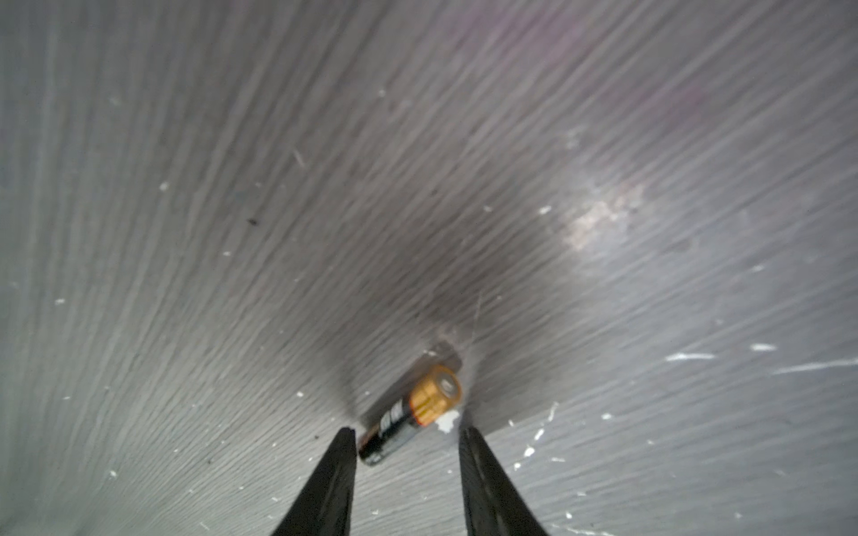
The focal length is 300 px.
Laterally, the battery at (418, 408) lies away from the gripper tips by 3 millimetres to the right.
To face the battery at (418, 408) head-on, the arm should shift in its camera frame up.
